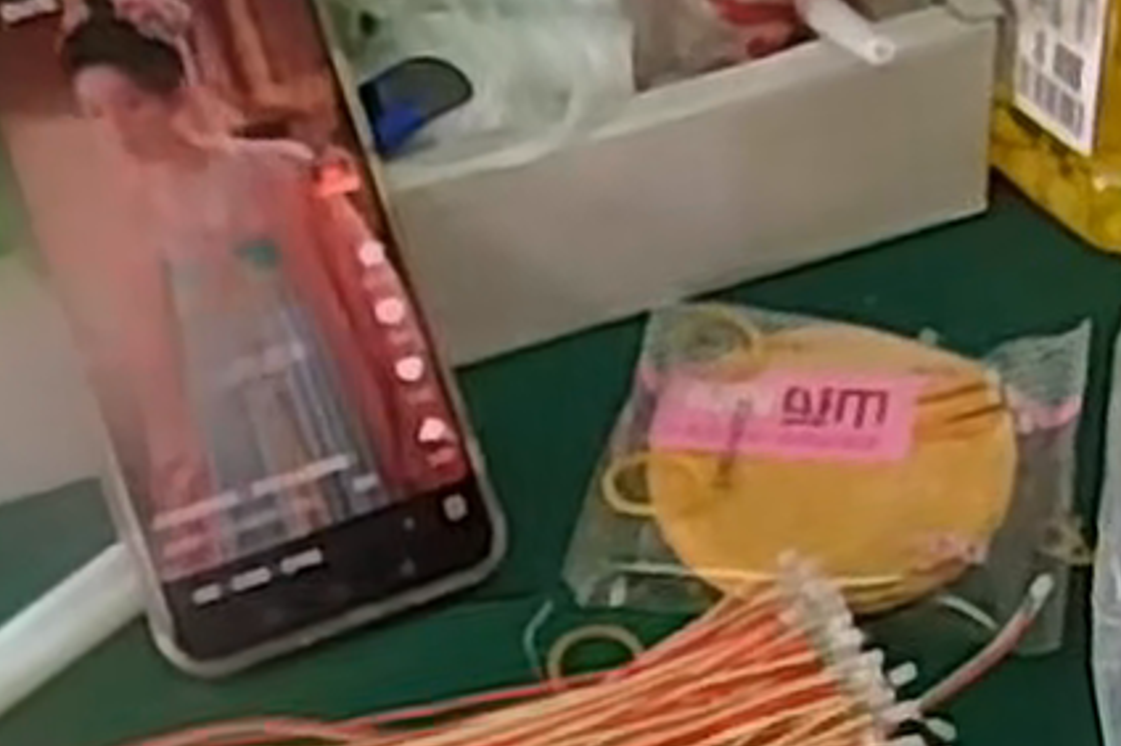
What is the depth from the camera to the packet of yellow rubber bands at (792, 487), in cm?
47.3
